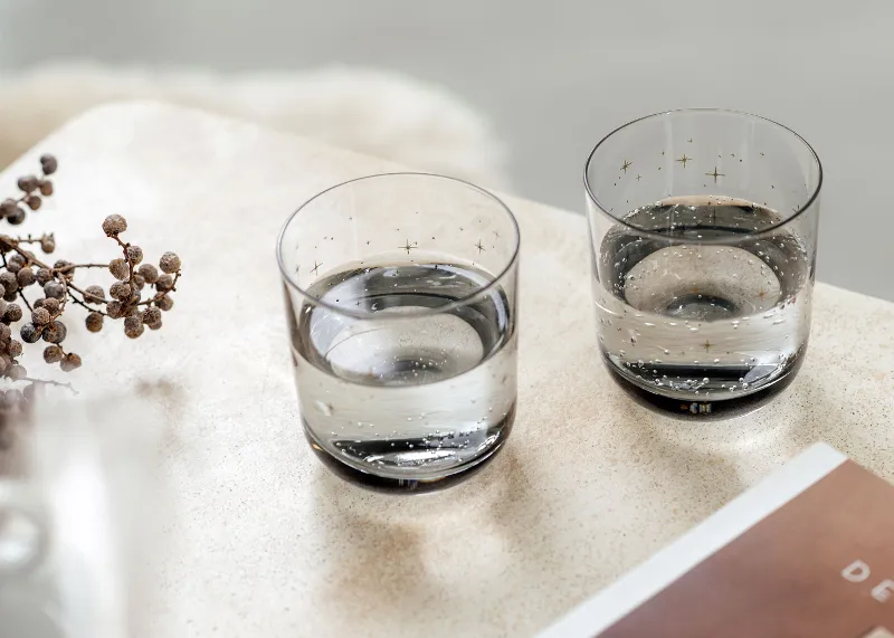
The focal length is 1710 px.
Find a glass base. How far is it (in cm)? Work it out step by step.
Pixel: (411, 481)
Edges: (335, 474), (494, 456)
Span in pixels = sqrt((494 - 335)^2 + (474 - 456)^2) = 160 px
Real span: about 5.9 cm
Depth = focal length * real span / span in pixels = 1710 * 5.9 / 160 = 63.1 cm
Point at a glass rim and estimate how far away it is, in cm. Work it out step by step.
Pixel: (415, 312)
Edges: (276, 260), (520, 240)
Span in pixels = sqrt((520 - 276)^2 + (260 - 240)^2) = 245 px
Real span: about 8.5 cm
Depth = focal length * real span / span in pixels = 1710 * 8.5 / 245 = 59.3 cm
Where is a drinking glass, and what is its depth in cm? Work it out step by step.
Pixel: (402, 327)
Edges: (396, 173), (409, 488)
Span in pixels = sqrt((409 - 396)^2 + (488 - 173)^2) = 315 px
Real span: about 11.4 cm
Depth = focal length * real span / span in pixels = 1710 * 11.4 / 315 = 61.9 cm
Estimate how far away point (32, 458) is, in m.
0.68
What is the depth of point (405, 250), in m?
0.67
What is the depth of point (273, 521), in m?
0.64
